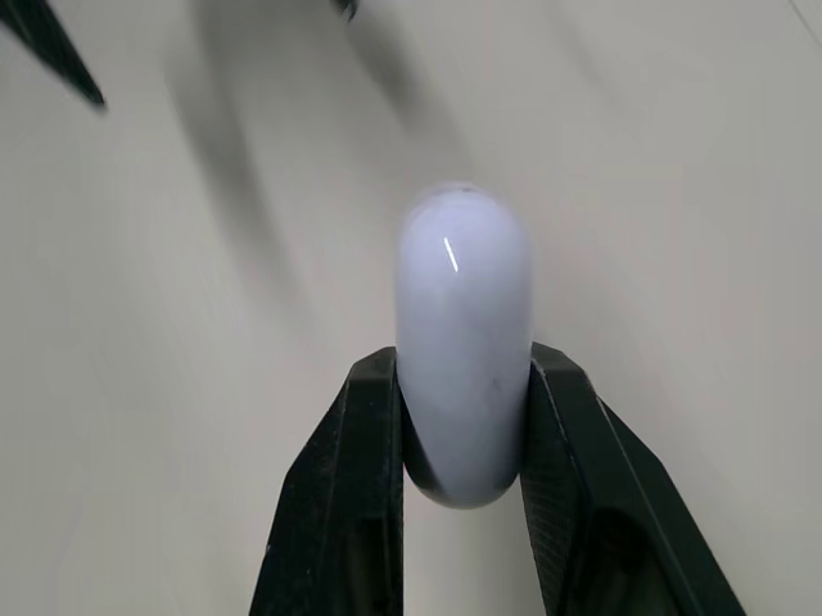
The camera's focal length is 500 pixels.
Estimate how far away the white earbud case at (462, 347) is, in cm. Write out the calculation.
Real size ≈ 2.0 cm
Endpoints: (397, 347), (531, 347)
Size in the image = 531 − 397 = 134 px
Depth = focal length × real size / size in the image = 500 × 2.0 / 134 = 7.5 cm
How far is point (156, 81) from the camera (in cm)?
21.5
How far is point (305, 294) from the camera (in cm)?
18.4
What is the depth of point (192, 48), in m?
0.218
